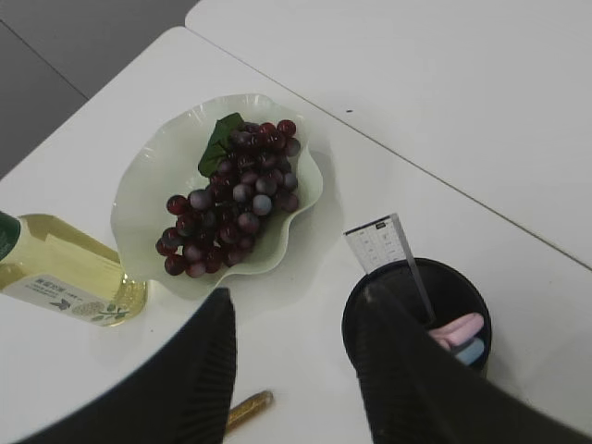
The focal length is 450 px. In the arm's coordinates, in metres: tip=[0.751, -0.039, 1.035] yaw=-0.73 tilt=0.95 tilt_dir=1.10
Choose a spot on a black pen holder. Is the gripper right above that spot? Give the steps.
Black pen holder: at (467, 282)
Spot straight below the gripper: (404, 388)
Offset right in the picture ≈ 0.054 m
Offset up in the picture ≈ 0.047 m
Picture right, in the arm's axes = (cos(yaw), sin(yaw)) = (cos(-0.73), sin(-0.73)) = (0.745, -0.667)
Picture up, in the arm's axes = (-sin(yaw), cos(yaw)) = (0.667, 0.745)
Move = offset right × picture right + offset up × picture up = 0.054 × (0.745, -0.667) + 0.047 × (0.667, 0.745) = (0.072, -0.001) m
Goal = tip + move = (0.751, -0.039) + (0.072, -0.001) = (0.823, -0.040) m
Distance to move = √(0.072² + (-0.001)²) = 0.072 m
Lined up (within 0.02 m)? 0.072 ≥ 0.02, so no
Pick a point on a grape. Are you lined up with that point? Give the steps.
Grape: at (232, 198)
Spot straight below the gripper: (404, 388)
Offset right in the picture ≈ -0.129 m
Offset up in the picture ≈ 0.161 m
Picture right, in the arm's axes = (cos(yaw), sin(yaw)) = (cos(-0.73), sin(-0.73)) = (0.745, -0.667)
Picture up, in the arm's axes = (-sin(yaw), cos(yaw)) = (0.667, 0.745)
Move = offset right × picture right + offset up × picture up = -0.129 × (0.745, -0.667) + 0.161 × (0.667, 0.745) = (0.011, 0.206) m
Goal = tip + move = (0.751, -0.039) + (0.011, 0.206) = (0.762, 0.167) m
Distance to move = √(0.011² + 0.206²) = 0.206 m
Lined up (within 0.02 m)? 0.206 ≥ 0.02, so no
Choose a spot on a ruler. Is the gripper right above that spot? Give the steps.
Ruler: at (384, 242)
Spot straight below the gripper: (404, 388)
Offset right in the picture ≈ 0.012 m, ignoring height (the point only appears left of the landing spot because of the viewpoint)
Offset up in the picture ≈ 0.064 m
Picture right, in the arm's axes = (cos(yaw), sin(yaw)) = (cos(-0.73), sin(-0.73)) = (0.745, -0.667)
Picture up, in the arm's axes = (-sin(yaw), cos(yaw)) = (0.667, 0.745)
Move = offset right × picture right + offset up × picture up = 0.012 × (0.745, -0.667) + 0.064 × (0.667, 0.745) = (0.052, 0.040) m
Goal = tip + move = (0.751, -0.039) + (0.052, 0.040) = (0.803, 0.001) m
Distance to move = √(0.052² + 0.040²) = 0.066 m
Lined up (within 0.02 m)? 0.066 ≥ 0.02, so no
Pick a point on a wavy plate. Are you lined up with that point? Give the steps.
Wavy plate: at (149, 177)
Spot straight below the gripper: (404, 388)
Offset right in the picture ≈ -0.239 m
Offset up in the picture ≈ 0.217 m
Picture right, in the arm's axes = (cos(yaw), sin(yaw)) = (cos(-0.73), sin(-0.73)) = (0.745, -0.667)
Picture up, in the arm's axes = (-sin(yaw), cos(yaw)) = (0.667, 0.745)
Move = offset right × picture right + offset up × picture up = -0.239 × (0.745, -0.667) + 0.217 × (0.667, 0.745) = (-0.033, 0.321) m
Goal = tip + move = (0.751, -0.039) + (-0.033, 0.321) = (0.718, 0.282) m
Distance to move = √((-0.033)² + 0.321²) = 0.323 m
Lined up (within 0.02 m)? 0.323 ≥ 0.02, so no
